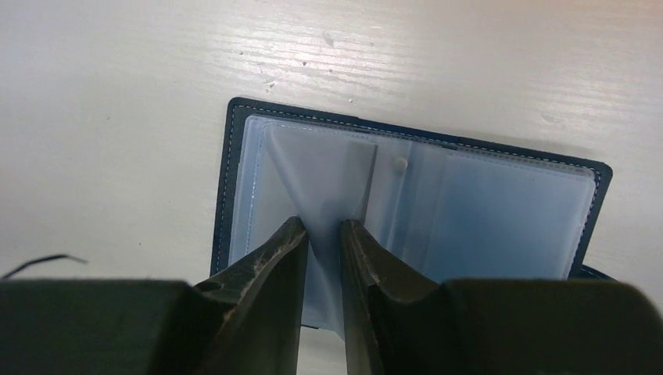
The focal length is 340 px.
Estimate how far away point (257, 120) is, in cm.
14.8
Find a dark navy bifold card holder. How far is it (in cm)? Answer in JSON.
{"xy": [479, 208], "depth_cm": 14.4}
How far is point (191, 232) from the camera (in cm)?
16.8
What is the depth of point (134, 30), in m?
0.15
